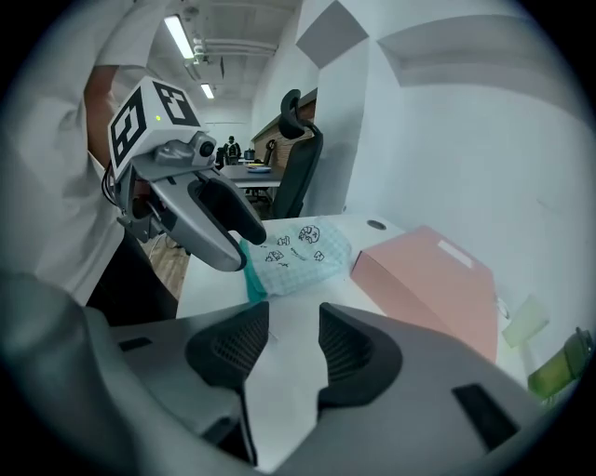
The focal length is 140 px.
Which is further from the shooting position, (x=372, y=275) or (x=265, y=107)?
(x=265, y=107)

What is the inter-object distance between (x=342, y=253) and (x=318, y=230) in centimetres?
5.4

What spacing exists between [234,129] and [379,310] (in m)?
4.850

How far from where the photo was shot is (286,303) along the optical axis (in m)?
0.175

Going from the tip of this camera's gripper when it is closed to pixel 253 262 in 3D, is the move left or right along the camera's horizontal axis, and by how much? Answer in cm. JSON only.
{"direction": "left", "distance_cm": 5.9}

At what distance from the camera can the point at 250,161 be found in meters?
2.560

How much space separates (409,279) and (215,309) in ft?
0.829

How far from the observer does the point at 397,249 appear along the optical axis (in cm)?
20.7

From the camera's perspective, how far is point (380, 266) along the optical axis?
0.176 m

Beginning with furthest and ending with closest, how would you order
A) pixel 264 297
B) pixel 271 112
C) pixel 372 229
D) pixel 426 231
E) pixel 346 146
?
pixel 271 112 → pixel 346 146 → pixel 372 229 → pixel 426 231 → pixel 264 297

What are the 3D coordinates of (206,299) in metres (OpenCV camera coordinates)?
(-0.122, 0.087, 0.159)

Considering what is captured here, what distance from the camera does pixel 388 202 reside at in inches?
21.87

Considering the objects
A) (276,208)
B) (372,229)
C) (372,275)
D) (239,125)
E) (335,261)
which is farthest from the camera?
(239,125)

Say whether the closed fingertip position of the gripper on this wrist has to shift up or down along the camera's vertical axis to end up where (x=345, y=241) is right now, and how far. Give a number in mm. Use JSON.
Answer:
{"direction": "up", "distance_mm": 43}

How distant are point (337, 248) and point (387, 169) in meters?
0.553

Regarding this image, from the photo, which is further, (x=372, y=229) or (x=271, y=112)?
(x=271, y=112)

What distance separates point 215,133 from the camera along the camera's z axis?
3.175 metres

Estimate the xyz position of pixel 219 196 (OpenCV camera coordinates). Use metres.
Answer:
(-0.088, -0.042, 0.142)

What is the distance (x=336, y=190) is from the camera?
0.595 meters

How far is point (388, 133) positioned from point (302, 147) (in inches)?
14.71

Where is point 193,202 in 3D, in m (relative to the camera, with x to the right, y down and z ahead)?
(-0.078, -0.024, 0.090)

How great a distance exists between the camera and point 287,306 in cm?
17.2

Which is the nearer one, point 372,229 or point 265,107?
point 372,229

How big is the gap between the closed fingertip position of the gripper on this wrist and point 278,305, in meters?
0.078

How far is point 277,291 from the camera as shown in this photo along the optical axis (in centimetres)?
17.6

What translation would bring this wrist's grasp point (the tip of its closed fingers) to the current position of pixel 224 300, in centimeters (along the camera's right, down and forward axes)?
(-9.0, 3.5, 5.7)
